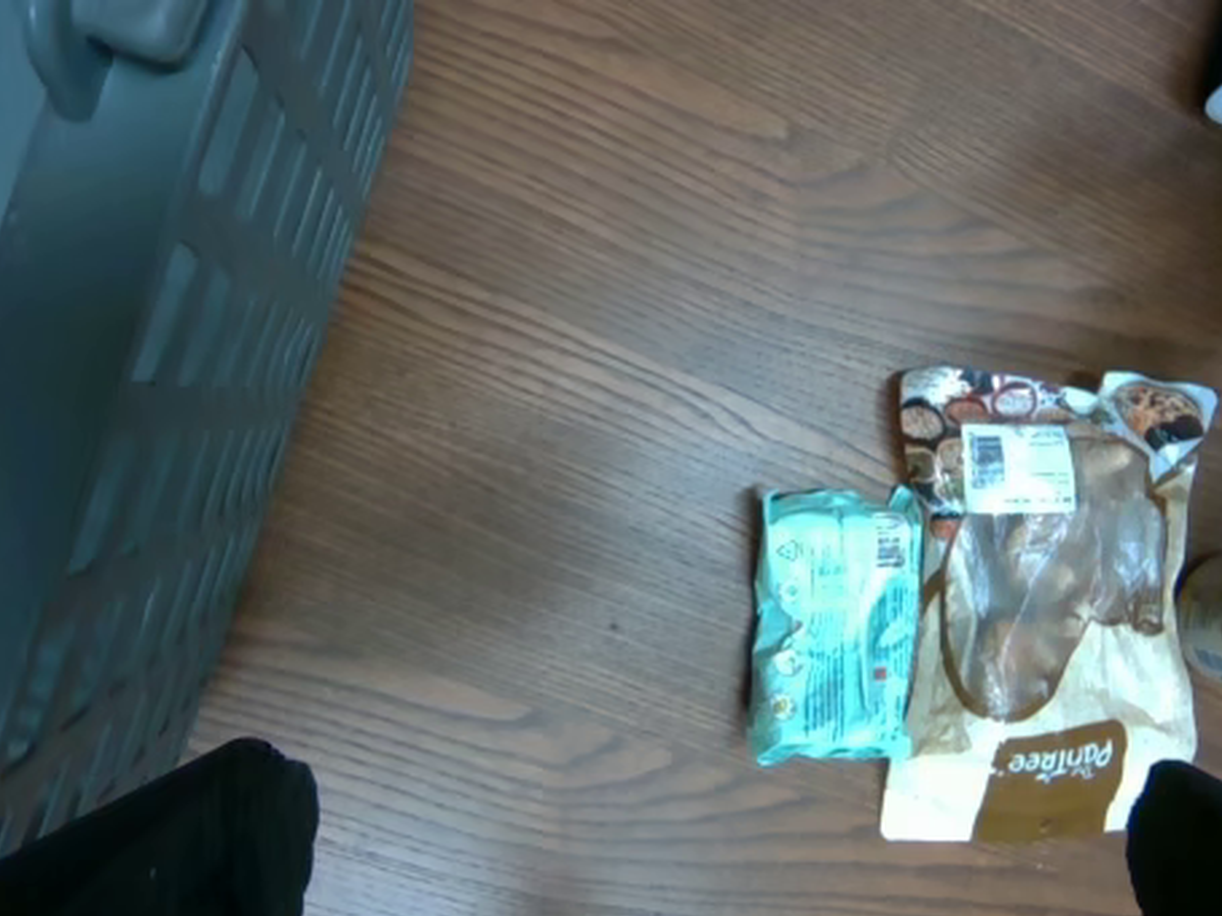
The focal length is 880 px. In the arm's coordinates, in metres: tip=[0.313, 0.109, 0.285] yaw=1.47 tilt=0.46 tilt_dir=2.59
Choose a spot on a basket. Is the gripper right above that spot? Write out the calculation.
Basket: pixel (127, 404)
Spot straight below the gripper: (572, 536)
Gap right in the image: about -0.085 m
Gap up in the image: about 0.045 m
Image right, in the arm's axes = (cos(yaw), sin(yaw)) = (cos(1.47), sin(1.47)) = (0.101, 0.995)
Image up, in the arm's axes = (-sin(yaw), cos(yaw)) = (-0.995, 0.101)
Move = gap right * image right + gap up * image up = -0.085 * (0.101, 0.995) + 0.045 * (-0.995, 0.101) = (-0.053, -0.080) m
New position = tip + move = (0.313, 0.109) + (-0.053, -0.080) = (0.260, 0.029) m
Length of the move = sqrt((-0.053)^2 + (-0.080)^2) = 0.096 m
Lined up (within 0.02 m)? 0.096 >= 0.02, so no
